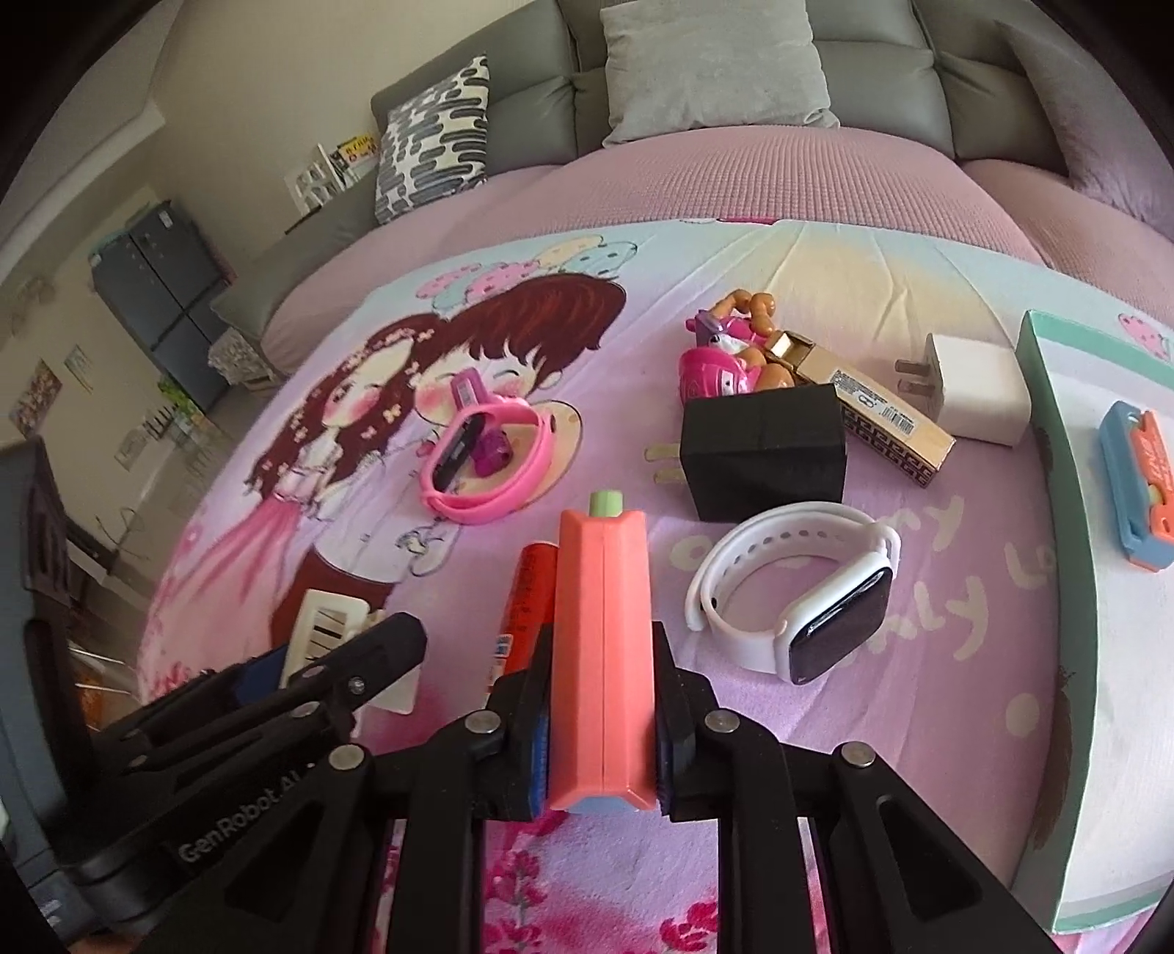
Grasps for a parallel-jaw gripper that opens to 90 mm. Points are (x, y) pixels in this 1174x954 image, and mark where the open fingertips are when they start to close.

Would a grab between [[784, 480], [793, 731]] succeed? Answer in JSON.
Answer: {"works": false, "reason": "finger_hits_object"}

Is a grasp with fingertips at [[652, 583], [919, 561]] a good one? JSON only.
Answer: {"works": true}

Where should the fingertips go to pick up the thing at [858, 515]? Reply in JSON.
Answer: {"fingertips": [[652, 506], [883, 497]]}

